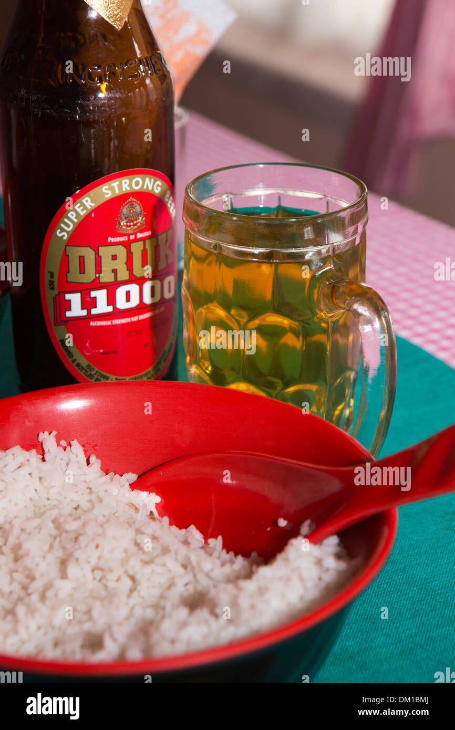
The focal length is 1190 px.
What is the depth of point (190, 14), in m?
0.667
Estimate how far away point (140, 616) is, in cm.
39.5
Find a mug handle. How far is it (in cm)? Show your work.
Location: (370, 354)
Opposite edges: (355, 281), (374, 458)
Size in the image = sqrt((374 - 355)**2 + (458 - 281)**2) = 178 px
Actual size ~ 7.1 cm
Depth = focal length * actual size / size in the image = 1190 * 7.1 / 178 = 47.5 cm
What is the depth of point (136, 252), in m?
0.502
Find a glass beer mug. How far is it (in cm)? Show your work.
Location: (288, 295)
Opposite edges: (226, 168), (373, 455)
Size in the image = sqrt((373 - 226)**2 + (455 - 168)**2) = 322 px
Actual size ~ 13.4 cm
Depth = focal length * actual size / size in the image = 1190 * 13.4 / 322 = 49.5 cm
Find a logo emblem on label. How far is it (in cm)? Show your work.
Location: (113, 279)
Opposite edges: (106, 379), (122, 172)
Size in the image = sqrt((122 - 106)**2 + (379 - 172)**2) = 208 px
Actual size ~ 8.9 cm
Depth = focal length * actual size / size in the image = 1190 * 8.9 / 208 = 50.9 cm
